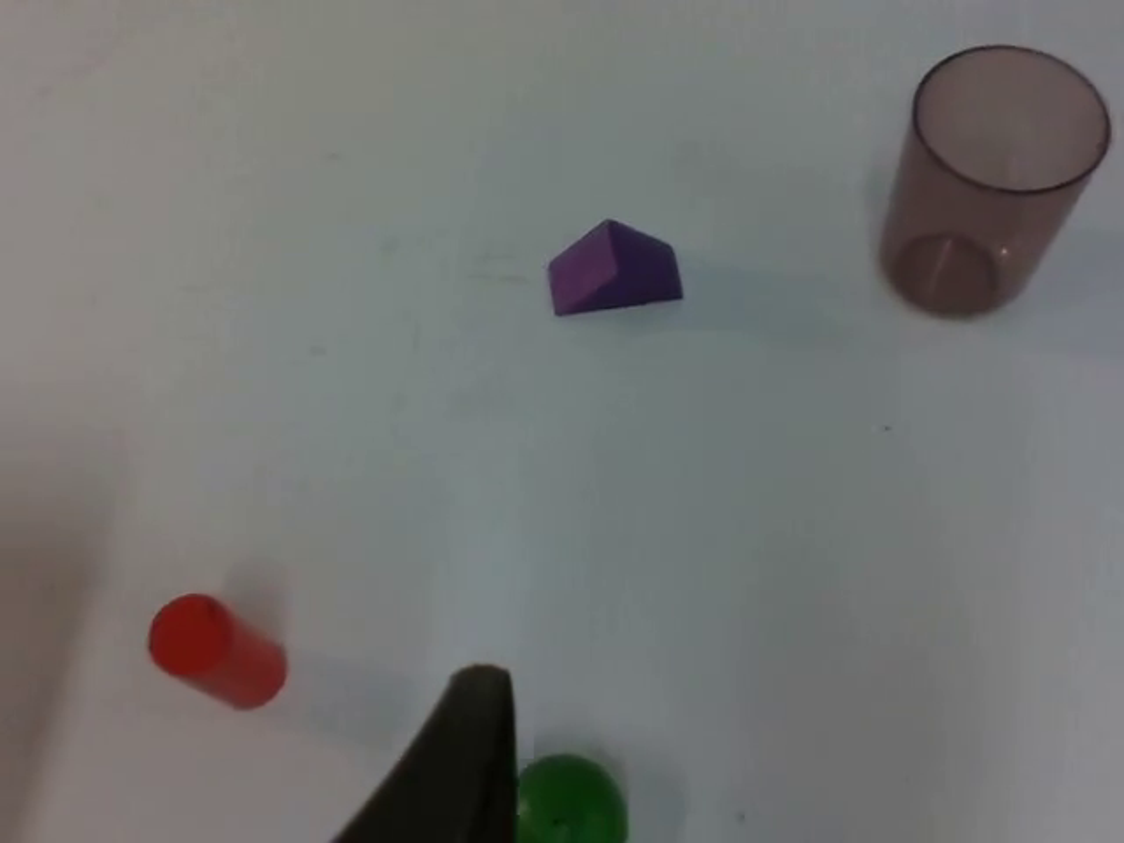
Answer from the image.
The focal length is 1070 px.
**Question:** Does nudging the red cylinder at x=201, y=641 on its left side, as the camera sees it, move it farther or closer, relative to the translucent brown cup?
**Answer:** closer

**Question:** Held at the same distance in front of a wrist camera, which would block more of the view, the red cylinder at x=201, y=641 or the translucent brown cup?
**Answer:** the translucent brown cup

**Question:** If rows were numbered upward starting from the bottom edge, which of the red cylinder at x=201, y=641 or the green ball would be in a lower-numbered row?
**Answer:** the green ball

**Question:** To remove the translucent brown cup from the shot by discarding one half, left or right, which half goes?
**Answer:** right

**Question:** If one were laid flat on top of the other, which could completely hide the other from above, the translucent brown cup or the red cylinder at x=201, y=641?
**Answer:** the translucent brown cup

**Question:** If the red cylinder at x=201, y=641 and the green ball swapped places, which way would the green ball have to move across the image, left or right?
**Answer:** left

